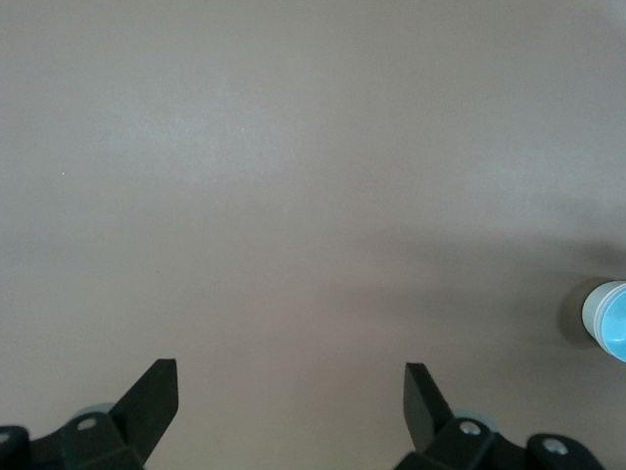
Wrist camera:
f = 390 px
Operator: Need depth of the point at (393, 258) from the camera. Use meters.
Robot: Approximately 0.586 m.
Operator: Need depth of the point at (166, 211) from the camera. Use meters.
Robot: Approximately 0.590 m.
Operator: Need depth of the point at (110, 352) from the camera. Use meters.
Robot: Approximately 0.614 m.
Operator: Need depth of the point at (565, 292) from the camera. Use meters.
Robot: Approximately 0.584 m.
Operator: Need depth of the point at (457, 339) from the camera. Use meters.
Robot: Approximately 0.594 m.
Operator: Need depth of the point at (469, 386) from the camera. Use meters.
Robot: Approximately 0.600 m.
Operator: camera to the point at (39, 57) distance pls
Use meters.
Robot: That's 0.572 m.
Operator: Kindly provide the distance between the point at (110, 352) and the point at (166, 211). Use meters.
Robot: Roughly 0.247 m in a straight line.
